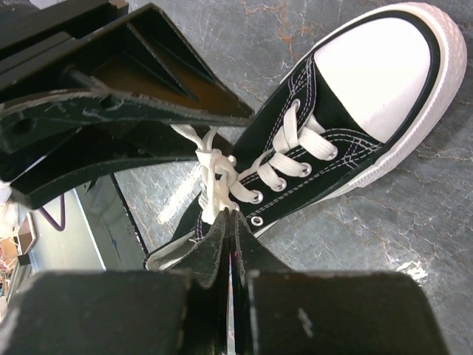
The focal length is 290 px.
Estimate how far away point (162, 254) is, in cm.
24.2
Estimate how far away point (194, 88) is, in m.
0.15
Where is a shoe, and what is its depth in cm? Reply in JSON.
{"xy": [360, 101], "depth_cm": 14.6}
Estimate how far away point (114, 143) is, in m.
0.17
